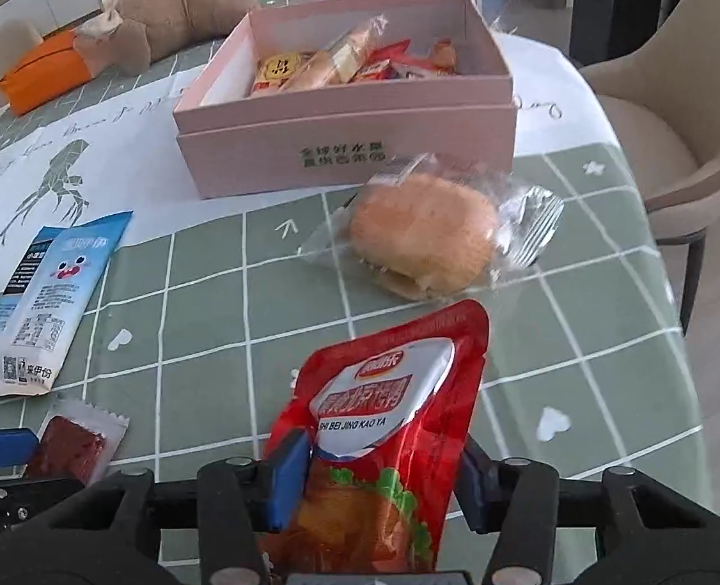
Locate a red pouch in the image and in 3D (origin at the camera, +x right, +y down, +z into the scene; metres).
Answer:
(388, 440), at (0.007, 0.035, 0.108)

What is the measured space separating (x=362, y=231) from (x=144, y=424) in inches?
5.42

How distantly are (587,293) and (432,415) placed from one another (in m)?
0.14

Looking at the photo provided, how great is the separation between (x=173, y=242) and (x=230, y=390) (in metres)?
0.12

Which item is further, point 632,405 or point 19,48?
point 19,48

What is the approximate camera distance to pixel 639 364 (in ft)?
0.61

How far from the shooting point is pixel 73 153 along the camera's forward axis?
39.6cm

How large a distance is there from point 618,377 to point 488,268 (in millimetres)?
75

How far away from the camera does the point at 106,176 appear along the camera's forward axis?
0.35m

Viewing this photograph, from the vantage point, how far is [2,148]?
1.544 feet

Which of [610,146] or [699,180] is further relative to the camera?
[699,180]

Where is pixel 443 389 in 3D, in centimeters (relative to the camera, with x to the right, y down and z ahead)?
(2.1, 2.4, 11.7)

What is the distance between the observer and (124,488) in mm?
76

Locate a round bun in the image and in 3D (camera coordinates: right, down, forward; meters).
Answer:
(424,234), at (0.028, -0.025, 0.206)

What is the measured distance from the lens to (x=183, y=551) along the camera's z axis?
0.16 metres

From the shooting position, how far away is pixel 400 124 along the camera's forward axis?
252mm

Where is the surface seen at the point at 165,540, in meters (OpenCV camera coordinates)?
(-0.081, 0.100, 0.165)

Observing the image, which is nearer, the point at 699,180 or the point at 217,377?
the point at 217,377

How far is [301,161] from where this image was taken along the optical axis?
27.5 centimetres

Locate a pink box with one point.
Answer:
(343, 151)
